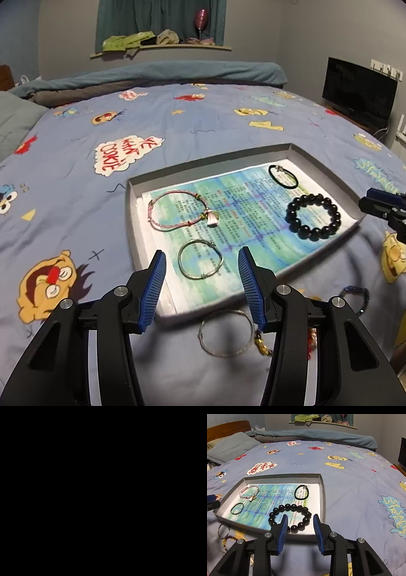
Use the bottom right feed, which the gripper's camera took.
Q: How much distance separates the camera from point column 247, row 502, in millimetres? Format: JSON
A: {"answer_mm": 240}
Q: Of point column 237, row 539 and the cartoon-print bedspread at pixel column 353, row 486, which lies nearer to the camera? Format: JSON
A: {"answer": "point column 237, row 539"}
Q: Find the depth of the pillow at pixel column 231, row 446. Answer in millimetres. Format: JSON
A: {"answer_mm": 638}
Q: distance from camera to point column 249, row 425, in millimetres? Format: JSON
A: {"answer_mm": 1174}
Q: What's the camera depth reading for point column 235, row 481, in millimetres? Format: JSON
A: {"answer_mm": 338}
